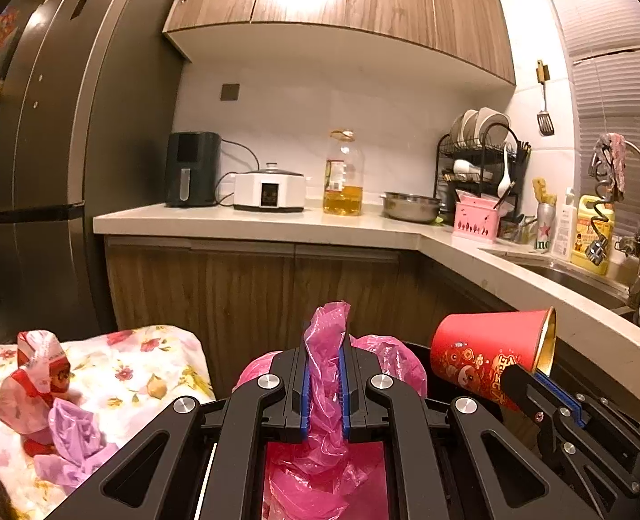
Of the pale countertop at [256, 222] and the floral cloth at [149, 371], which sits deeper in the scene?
The pale countertop
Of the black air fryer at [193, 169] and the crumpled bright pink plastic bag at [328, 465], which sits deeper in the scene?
The black air fryer
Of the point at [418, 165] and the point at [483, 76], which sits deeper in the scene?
The point at [418, 165]
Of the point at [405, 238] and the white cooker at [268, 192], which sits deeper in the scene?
The white cooker at [268, 192]
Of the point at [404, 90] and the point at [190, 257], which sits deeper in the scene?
The point at [404, 90]
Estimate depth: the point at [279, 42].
86.3cm
